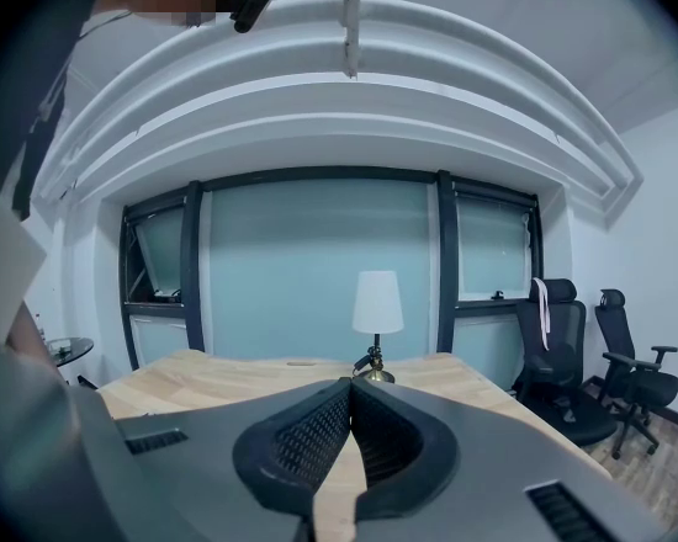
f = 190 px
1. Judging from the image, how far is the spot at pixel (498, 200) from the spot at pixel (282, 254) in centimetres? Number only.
153.2
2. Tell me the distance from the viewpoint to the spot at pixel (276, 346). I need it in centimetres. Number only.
110.5
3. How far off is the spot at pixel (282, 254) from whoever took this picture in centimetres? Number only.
111.0
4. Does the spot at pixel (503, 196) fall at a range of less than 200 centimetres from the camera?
Yes
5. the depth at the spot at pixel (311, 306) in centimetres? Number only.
110.4
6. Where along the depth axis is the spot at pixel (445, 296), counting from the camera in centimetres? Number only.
100.7
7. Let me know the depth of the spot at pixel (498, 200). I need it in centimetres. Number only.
103.4
